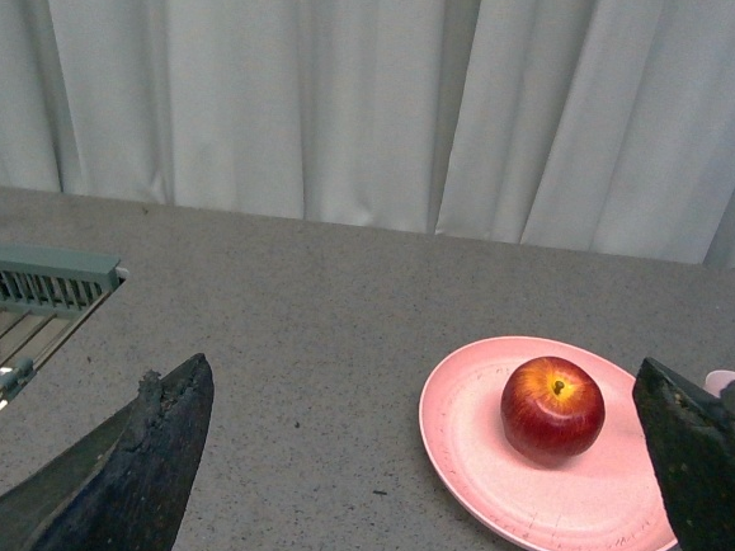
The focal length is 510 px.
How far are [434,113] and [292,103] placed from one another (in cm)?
19.3

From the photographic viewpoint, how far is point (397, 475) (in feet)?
1.336

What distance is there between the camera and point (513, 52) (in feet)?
1.994

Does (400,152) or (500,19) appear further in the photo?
(400,152)

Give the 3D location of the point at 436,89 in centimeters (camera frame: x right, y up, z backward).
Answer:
(8.8, 23.9, -65.1)

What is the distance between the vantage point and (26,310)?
0.656 metres

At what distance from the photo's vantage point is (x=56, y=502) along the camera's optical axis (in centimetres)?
6.3

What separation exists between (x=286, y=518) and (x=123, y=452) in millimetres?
340

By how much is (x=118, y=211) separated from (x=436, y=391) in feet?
1.901

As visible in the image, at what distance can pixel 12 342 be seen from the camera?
606 millimetres

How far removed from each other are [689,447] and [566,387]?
0.336m

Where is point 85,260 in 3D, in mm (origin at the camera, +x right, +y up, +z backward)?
(-360, 19, -646)

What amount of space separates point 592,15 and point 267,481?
1.945 ft

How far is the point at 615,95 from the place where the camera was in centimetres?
61.3

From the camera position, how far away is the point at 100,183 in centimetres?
80.0

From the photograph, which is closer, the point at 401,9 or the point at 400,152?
the point at 401,9

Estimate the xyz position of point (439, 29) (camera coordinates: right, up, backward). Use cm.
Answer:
(8.8, 29.8, -61.4)

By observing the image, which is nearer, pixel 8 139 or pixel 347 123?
pixel 347 123

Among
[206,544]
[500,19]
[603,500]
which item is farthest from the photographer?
[500,19]

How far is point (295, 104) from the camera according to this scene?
69.4 centimetres

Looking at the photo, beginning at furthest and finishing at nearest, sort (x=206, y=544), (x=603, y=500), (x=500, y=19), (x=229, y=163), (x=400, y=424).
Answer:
1. (x=229, y=163)
2. (x=500, y=19)
3. (x=400, y=424)
4. (x=603, y=500)
5. (x=206, y=544)

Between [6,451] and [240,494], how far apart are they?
20.1 centimetres

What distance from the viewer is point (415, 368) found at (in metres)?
0.517
